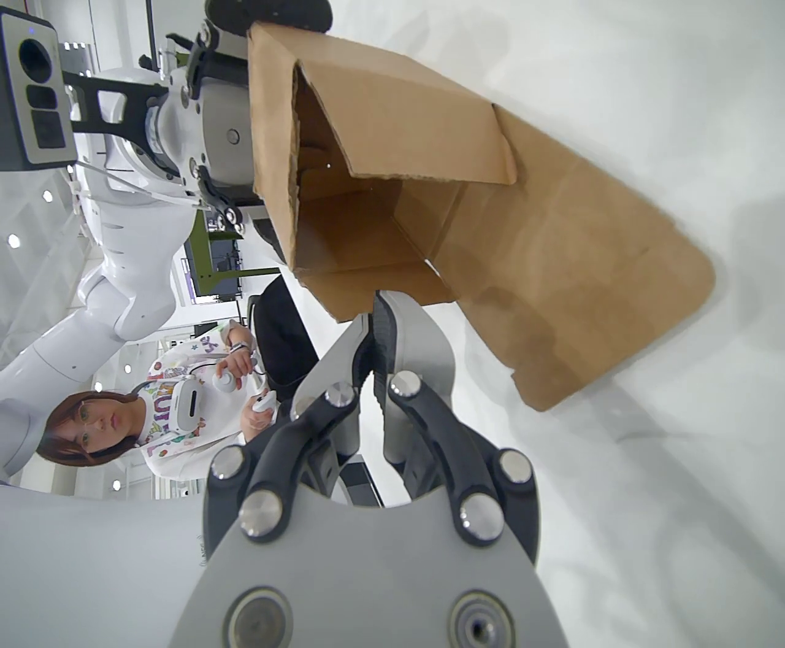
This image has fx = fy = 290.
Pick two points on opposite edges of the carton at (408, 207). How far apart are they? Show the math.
Actual size: about 17.0 cm
Edge pixels: (252, 124), (654, 339)
Size in the image = sqrt((654 - 252)^2 + (339 - 124)^2) = 456 px
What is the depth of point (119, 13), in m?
3.785
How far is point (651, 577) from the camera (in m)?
0.091
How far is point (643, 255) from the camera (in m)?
0.083
